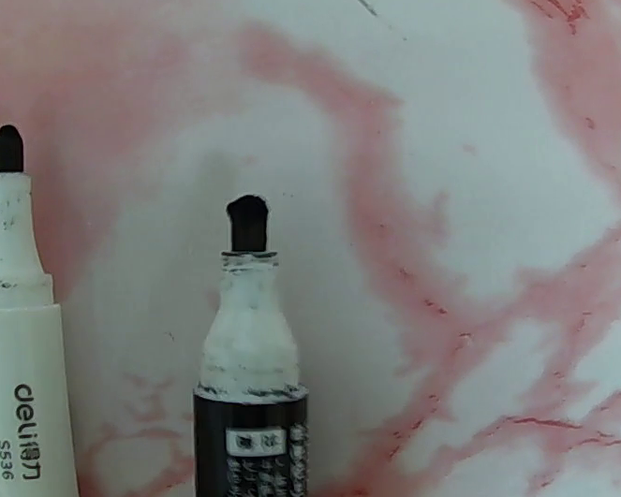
camera to the surface at <477, 447> distance pls
A: 5.1 centimeters
B: 2.8 centimeters
C: 9.2 centimeters
D: 1.6 centimeters
C
How far is the surface at <461, 31> from where the picture was taken?
A: 20.0 centimeters
B: 4.3 centimeters
C: 9.2 centimeters
D: 2.0 centimeters
C
Given 19 centimeters, is the surface at <121, 67> nearer the camera than that?
A: Yes
B: No
A
What is the direct line distance between the uncapped black pen seen at <250, 472> and the surface at <612, 425>?
A: 2.3 centimeters
B: 6.0 centimeters
C: 3.7 centimeters
B
does the uncapped black pen seen at <250, 472> exceed 14 centimeters in distance from the camera
A: Yes
B: No
B
distance the surface at <95, 456> and the surface at <477, 447>
A: 2.4 centimeters
B: 6.0 centimeters
C: 1.5 centimeters
D: 3.8 centimeters
B
Tell me the distance between the camera and the surface at <612, 425>.
A: 13.5 centimeters
B: 19.8 centimeters
C: 9.2 centimeters
D: 6.3 centimeters
C
Find the distance between the surface at <439, 348> and the camera.
A: 9.2 centimeters
B: 39.2 centimeters
C: 19.0 centimeters
A
